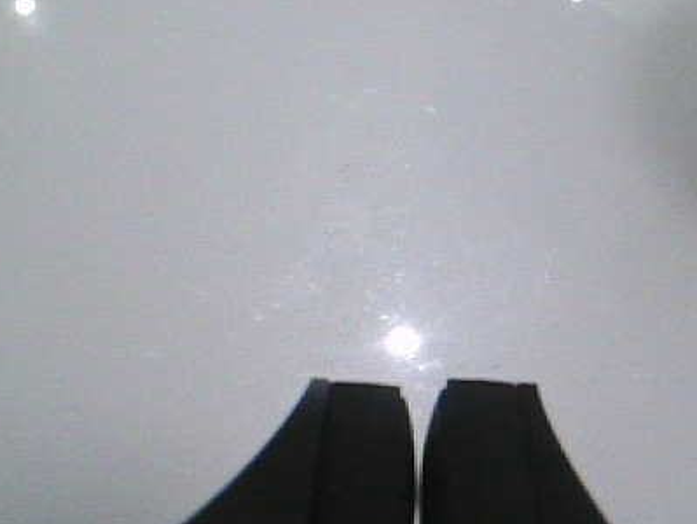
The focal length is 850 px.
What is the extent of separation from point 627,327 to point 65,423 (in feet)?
0.792

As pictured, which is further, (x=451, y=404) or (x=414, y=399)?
(x=414, y=399)

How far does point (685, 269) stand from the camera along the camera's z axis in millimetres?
385

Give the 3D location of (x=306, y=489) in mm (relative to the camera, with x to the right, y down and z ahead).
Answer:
(-4, 23, 87)

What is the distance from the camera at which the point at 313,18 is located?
1.689 feet

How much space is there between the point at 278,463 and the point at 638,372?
29.6 centimetres

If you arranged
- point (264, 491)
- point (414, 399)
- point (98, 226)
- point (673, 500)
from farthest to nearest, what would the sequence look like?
point (98, 226) → point (414, 399) → point (673, 500) → point (264, 491)

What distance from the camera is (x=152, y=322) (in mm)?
392

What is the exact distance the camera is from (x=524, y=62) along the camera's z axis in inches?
18.84

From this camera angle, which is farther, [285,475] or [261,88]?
[261,88]

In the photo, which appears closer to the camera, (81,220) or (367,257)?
(367,257)

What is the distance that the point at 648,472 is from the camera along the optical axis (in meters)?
0.330

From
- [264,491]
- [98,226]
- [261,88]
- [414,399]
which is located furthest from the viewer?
[261,88]

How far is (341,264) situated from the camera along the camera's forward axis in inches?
15.87

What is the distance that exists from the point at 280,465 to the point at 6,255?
1.200 feet

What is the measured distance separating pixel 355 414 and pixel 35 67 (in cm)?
45.7

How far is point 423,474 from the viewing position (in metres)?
0.097

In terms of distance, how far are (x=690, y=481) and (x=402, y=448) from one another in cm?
26.9

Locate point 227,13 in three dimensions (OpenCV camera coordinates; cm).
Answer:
(-7.2, -15.0, 52.3)

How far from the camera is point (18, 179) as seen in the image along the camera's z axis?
1.485 feet

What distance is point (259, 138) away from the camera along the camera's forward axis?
45.6 cm

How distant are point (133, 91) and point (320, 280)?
17.1cm

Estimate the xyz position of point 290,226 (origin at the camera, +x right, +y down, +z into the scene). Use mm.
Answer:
(-28, -17, 419)
